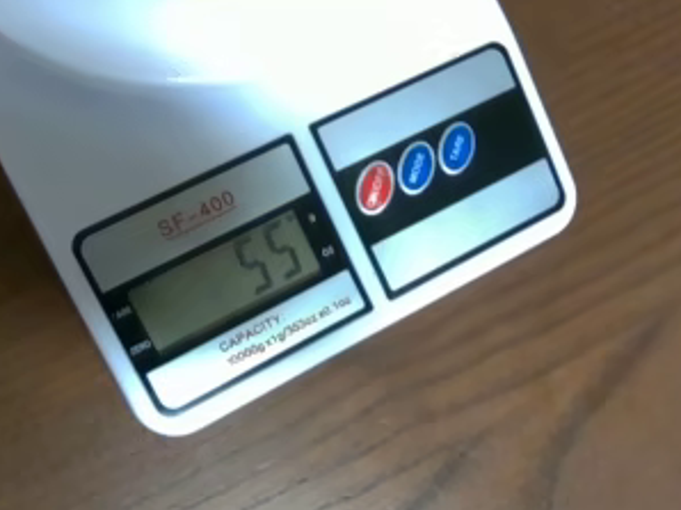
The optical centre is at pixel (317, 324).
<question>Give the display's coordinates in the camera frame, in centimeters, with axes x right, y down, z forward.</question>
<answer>(-2.4, -1.3, 20.6)</answer>
